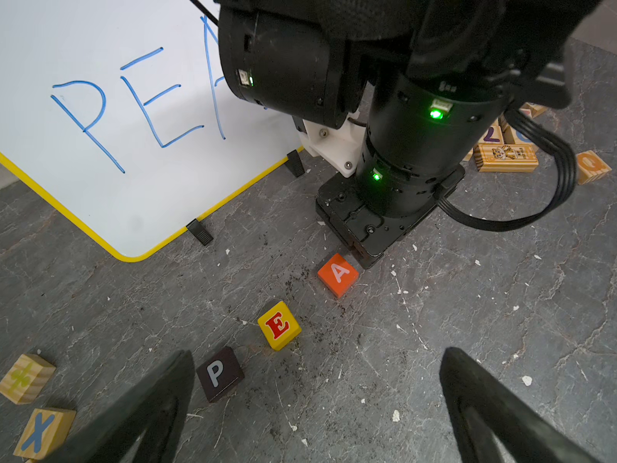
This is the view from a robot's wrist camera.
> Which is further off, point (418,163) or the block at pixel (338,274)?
the block at pixel (338,274)
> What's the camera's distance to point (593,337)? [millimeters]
approx. 220 mm
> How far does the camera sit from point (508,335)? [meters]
approx. 0.229 m
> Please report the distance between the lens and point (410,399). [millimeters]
approx. 218 mm
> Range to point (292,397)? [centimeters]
approx. 23.0 cm
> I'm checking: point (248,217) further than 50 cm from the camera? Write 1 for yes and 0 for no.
0
